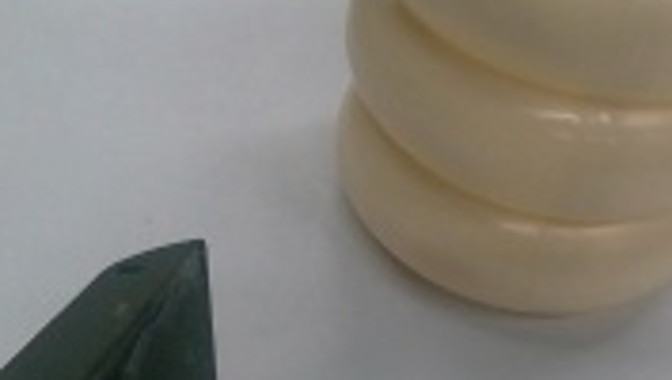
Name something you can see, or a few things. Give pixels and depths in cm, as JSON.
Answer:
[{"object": "pot", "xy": [582, 70], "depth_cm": 15.1}]

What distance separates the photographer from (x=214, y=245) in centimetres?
21.1

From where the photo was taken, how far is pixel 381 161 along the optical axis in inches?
7.72

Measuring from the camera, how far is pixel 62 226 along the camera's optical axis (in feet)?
0.698

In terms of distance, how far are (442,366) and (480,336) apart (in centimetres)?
1.4

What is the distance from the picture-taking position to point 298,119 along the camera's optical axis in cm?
25.2

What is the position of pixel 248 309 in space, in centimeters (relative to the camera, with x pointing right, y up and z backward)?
(-2.0, -2.9, -19.6)

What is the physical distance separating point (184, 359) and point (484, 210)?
10.5cm

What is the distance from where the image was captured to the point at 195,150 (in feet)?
0.781

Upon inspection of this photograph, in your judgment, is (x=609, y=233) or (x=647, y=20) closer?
(x=647, y=20)

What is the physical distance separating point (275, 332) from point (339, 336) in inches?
0.59

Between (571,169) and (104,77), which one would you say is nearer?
(571,169)

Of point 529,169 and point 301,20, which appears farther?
point 301,20

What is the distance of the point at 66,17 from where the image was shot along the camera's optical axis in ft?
0.926

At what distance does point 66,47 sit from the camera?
27.0cm

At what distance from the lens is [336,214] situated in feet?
0.730

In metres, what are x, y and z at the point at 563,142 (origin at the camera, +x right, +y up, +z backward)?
(0.046, 0.009, -0.163)
